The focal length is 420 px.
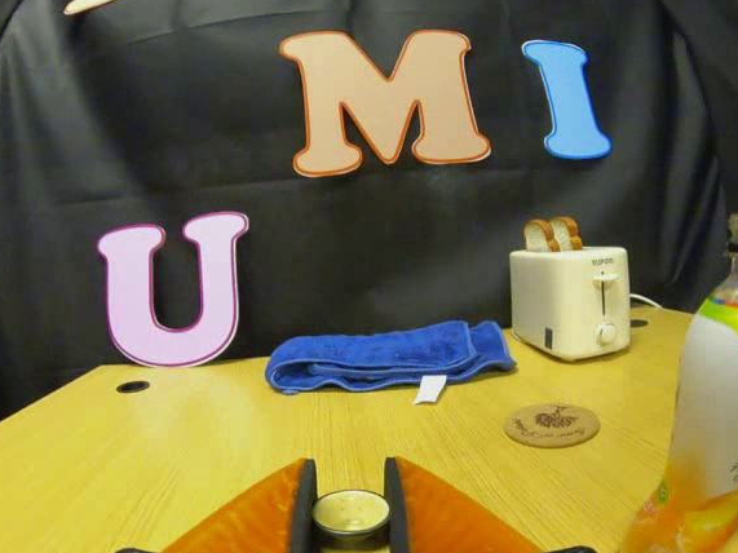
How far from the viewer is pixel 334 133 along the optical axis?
2.180 ft

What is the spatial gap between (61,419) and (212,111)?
613 mm

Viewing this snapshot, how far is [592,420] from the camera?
316 mm

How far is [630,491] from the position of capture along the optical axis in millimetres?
200

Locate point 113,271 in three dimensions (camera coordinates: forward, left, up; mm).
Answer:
(635, 454, 9)

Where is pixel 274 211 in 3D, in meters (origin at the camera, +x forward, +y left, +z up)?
(0.674, 0.158, 0.125)

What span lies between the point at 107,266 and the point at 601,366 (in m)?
0.805

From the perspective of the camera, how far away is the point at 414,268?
0.709m

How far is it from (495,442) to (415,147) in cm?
55.2

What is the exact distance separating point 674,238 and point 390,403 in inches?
28.15

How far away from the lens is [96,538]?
171 millimetres

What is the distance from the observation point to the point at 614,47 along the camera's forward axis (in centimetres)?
67.7

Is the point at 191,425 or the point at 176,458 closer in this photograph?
the point at 176,458

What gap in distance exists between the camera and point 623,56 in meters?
0.670

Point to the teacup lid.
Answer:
(350, 514)

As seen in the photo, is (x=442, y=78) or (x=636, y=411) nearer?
(x=636, y=411)

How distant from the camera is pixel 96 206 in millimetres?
632

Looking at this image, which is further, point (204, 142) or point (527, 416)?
point (204, 142)
